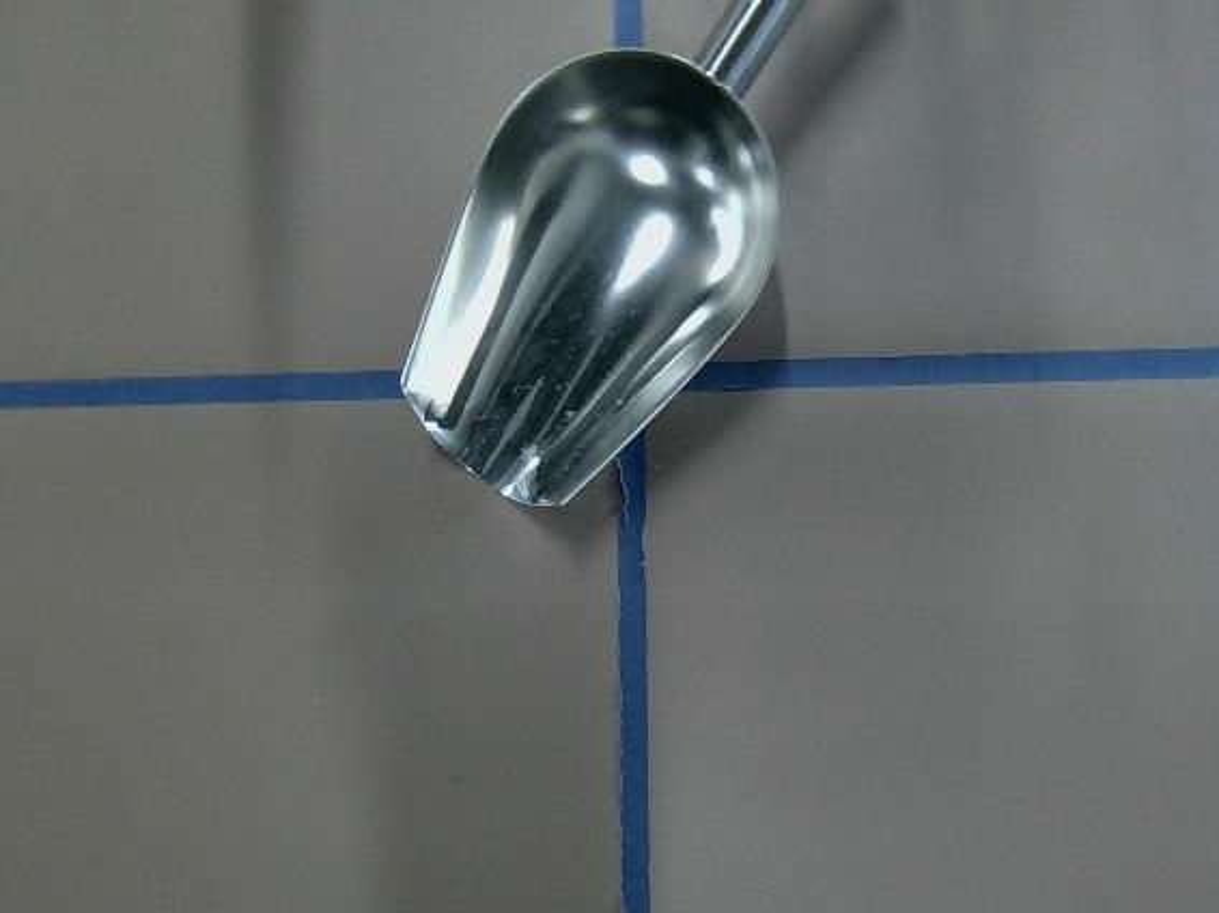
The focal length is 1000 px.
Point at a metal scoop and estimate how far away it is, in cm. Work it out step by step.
Position in the image: (610, 248)
Endpoints: (505, 493), (692, 65)
Apparent size = sqrt((692 - 505)^2 + (493 - 65)^2) = 467 px
Real size ≈ 14.8 cm
Distance = focal length * real size / apparent size = 1000 * 14.8 / 467 = 31.7 cm
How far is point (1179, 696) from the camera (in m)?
0.329
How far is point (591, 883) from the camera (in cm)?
34.2
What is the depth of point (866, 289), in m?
0.340
